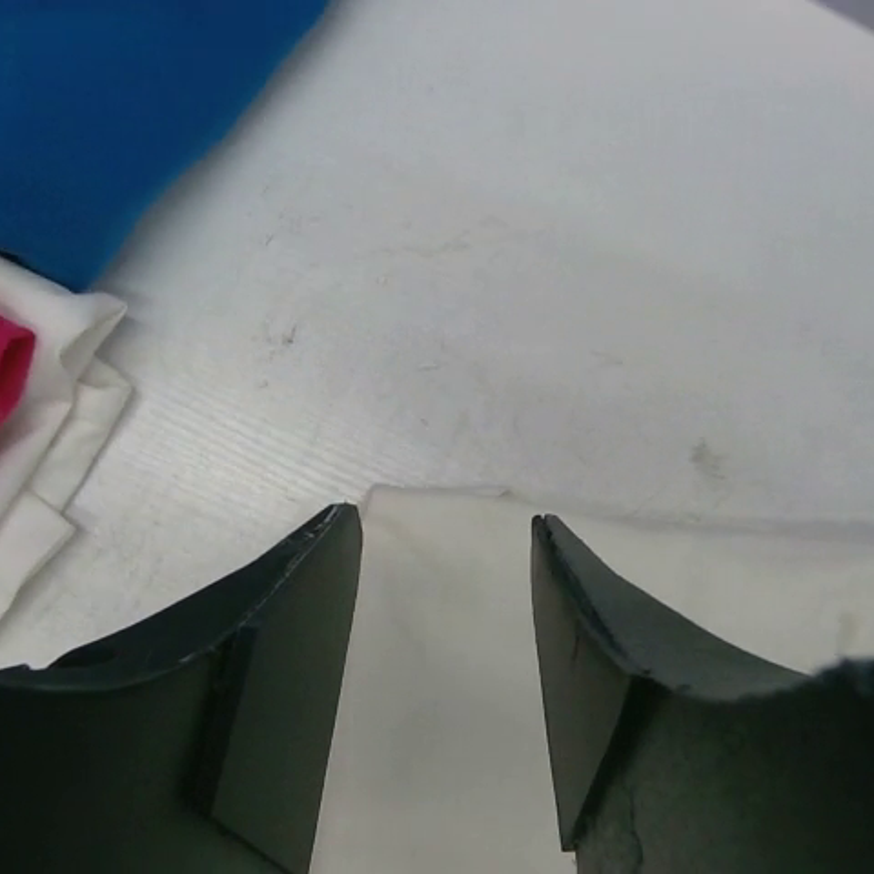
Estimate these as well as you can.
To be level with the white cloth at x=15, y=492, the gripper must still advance 6.6 centimeters.
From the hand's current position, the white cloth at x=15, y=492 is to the left.
